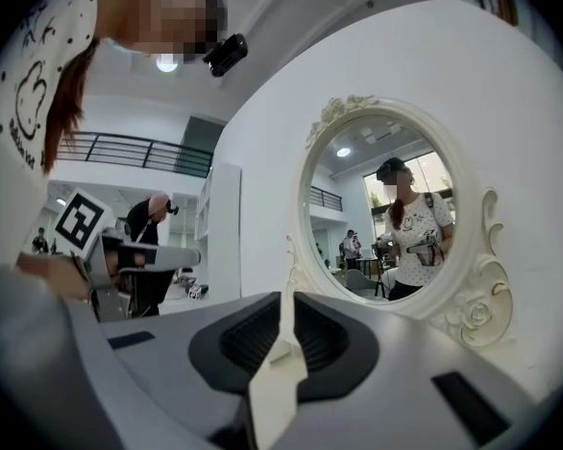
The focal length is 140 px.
the spot at (362, 255) depth: 379 mm
the spot at (174, 220) rearward offset from the spot at (225, 241): 1574 mm
closest between the spot at (265, 160) and the spot at (174, 253): the spot at (174, 253)
dist the spot at (180, 139) to the spot at (265, 160): 3771 mm
line length the spot at (174, 253) to the spot at (225, 241): 975 mm
the spot at (180, 139) depth (from camera): 2981 mm
point-to-point distance the spot at (174, 220)–the spot at (362, 255): 3373 mm
the spot at (237, 201) camera range: 1196 mm
